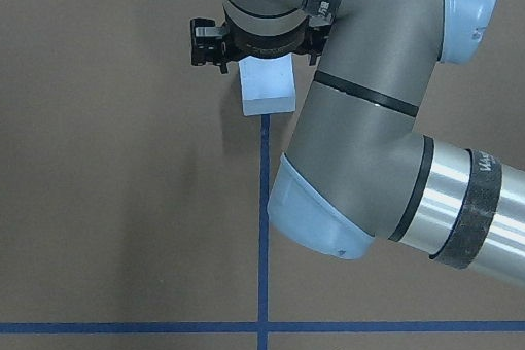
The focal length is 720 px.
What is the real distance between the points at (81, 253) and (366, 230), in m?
0.430
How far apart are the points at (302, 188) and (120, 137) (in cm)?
41.3
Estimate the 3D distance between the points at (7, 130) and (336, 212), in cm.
51.0
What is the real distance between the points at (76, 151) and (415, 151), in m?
0.481
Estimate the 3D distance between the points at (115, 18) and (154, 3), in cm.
5.1
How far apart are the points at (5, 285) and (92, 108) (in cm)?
21.3
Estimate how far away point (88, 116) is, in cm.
83.8
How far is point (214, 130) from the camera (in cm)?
83.2
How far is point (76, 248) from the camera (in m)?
0.788
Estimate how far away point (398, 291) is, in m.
0.770
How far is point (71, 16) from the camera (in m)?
0.886
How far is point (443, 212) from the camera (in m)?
0.458
